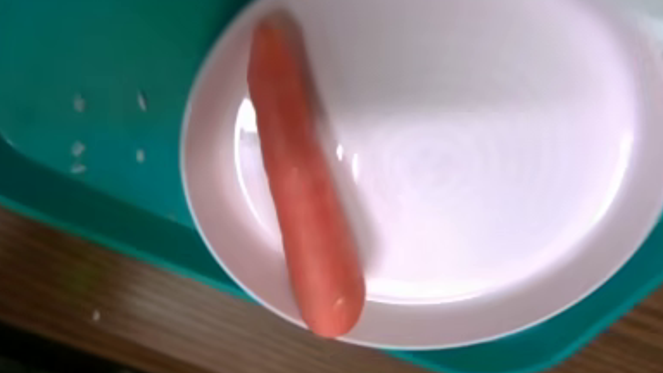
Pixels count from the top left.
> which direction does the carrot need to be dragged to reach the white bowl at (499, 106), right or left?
right
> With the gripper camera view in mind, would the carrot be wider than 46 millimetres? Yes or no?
no
